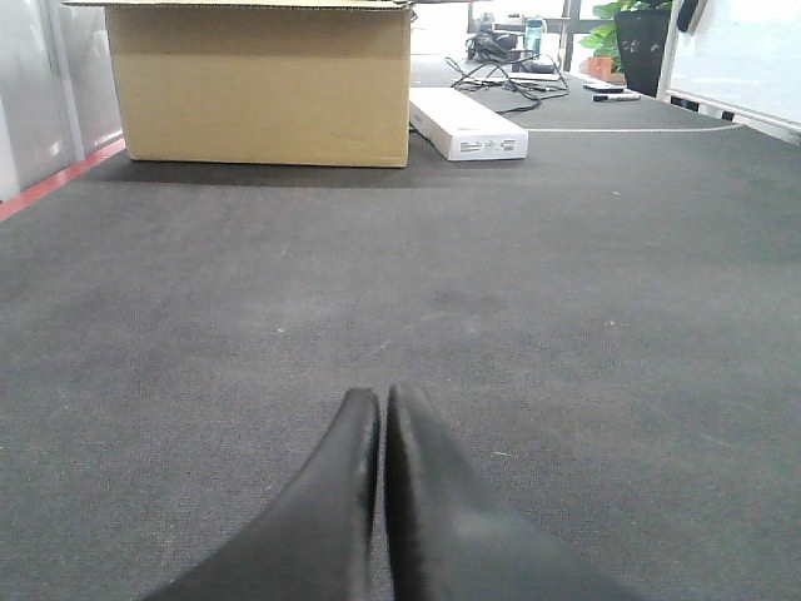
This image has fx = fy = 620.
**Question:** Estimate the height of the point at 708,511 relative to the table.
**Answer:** 0.0 centimeters

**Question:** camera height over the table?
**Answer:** 25.0 centimeters

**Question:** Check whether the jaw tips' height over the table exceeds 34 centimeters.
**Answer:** no

